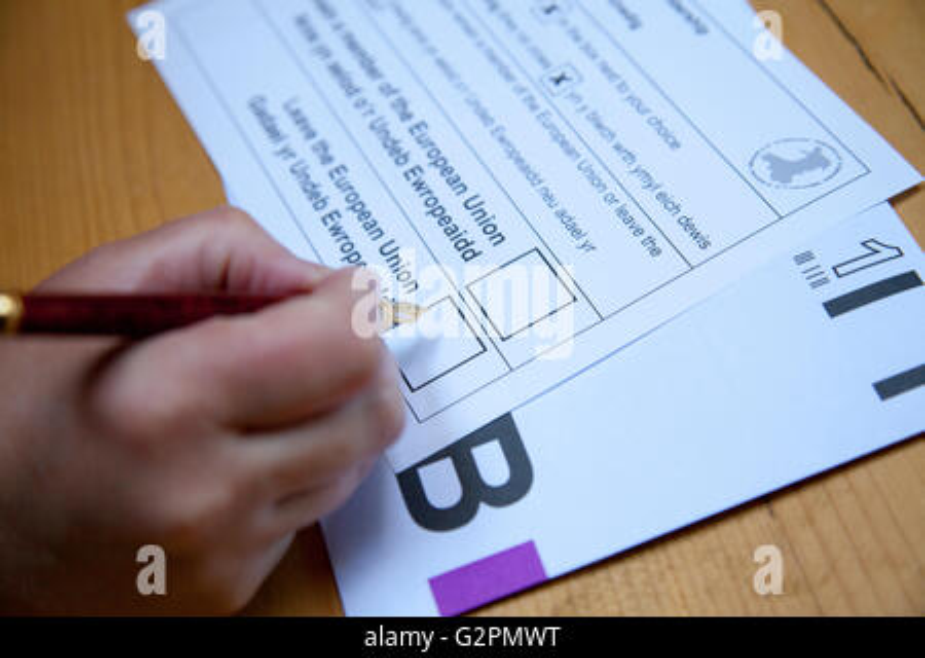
Operator: Measure the straight-line distance from the point at (325, 301) to the letter b on paper seen at (469, 478). (Unit: metres)
Robot: Roughly 0.059 m.
Operator: What's the distance from my viewpoint to the letter b on paper seen at (469, 478), in metres?
Robot: Looks like 0.223 m.
Operator: How far does the camera sit from the point at (50, 373), in metres?
Robot: Close to 0.204 m.
